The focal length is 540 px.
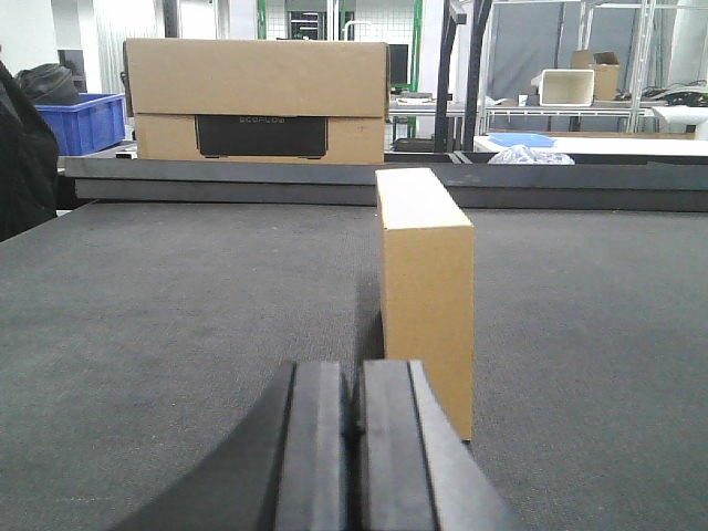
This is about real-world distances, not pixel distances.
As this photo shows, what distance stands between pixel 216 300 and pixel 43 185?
0.804 metres

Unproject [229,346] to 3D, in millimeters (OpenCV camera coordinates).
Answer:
(-100, 94, 491)

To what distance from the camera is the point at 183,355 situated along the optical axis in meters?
0.475

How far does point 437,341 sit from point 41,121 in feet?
3.894

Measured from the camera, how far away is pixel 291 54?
96.4cm

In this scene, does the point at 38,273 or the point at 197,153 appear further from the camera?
the point at 197,153

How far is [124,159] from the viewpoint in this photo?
39.58 inches

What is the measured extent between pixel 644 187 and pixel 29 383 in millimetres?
976

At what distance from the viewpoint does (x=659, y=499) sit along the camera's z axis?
12.65 inches

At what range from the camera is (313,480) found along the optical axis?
0.076 meters

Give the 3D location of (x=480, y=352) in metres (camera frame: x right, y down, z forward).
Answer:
(0.123, 0.098, 0.488)

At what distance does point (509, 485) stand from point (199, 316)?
0.335 meters

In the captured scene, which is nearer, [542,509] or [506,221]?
[542,509]

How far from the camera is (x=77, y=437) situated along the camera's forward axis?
37.1 centimetres

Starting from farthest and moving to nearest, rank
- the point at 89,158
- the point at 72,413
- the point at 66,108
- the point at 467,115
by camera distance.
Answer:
the point at 467,115 > the point at 66,108 > the point at 89,158 > the point at 72,413

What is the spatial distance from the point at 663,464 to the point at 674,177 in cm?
77.4

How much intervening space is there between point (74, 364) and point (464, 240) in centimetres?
34.1

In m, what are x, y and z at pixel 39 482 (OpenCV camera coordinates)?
(-0.181, 0.144, 0.330)

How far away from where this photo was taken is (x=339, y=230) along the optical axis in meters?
0.848

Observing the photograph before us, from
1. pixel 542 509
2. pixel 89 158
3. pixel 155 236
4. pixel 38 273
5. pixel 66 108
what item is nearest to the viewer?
pixel 542 509

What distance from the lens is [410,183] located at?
0.465 meters

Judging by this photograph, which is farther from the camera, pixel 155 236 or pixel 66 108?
pixel 66 108

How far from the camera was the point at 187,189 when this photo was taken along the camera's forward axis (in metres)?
1.019
